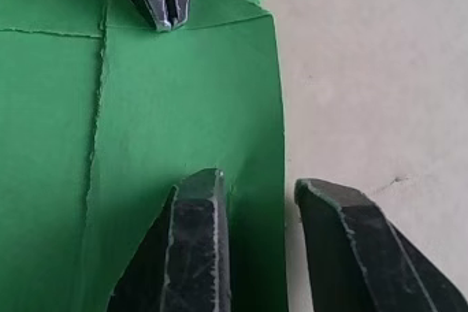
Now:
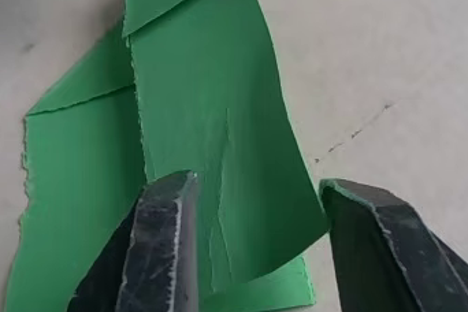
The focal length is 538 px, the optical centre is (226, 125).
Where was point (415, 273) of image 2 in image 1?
on the gripper
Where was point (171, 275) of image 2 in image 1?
on the gripper
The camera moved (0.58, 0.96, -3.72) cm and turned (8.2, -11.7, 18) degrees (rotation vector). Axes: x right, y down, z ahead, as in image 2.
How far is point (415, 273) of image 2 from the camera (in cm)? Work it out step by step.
Same point in image 1: it moves with the camera, so can't triangulate
Depth ≈ 6.7 cm
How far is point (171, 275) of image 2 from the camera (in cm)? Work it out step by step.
Same point in image 1: it moves with the camera, so can't triangulate
Depth ≈ 6.5 cm
